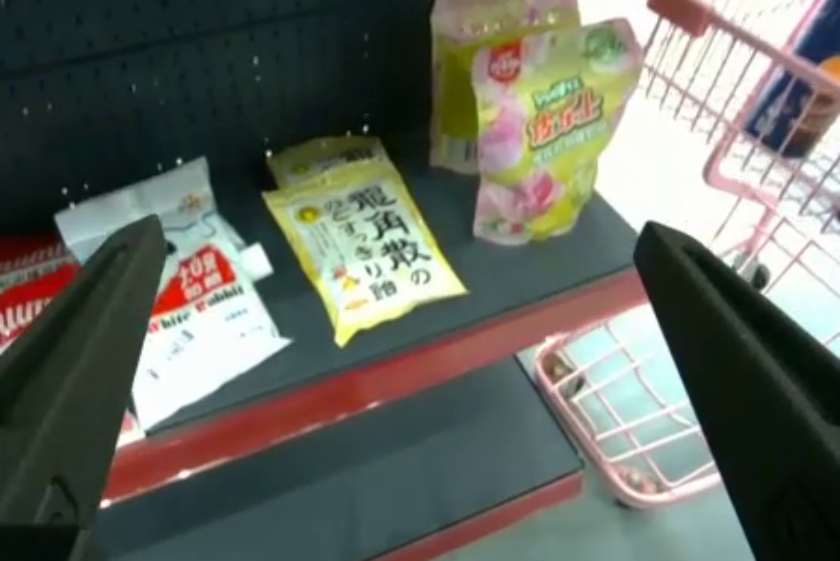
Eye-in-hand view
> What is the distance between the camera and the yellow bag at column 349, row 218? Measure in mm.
It's roughly 591 mm from the lens.
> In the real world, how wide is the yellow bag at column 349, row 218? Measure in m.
Something like 0.127 m.
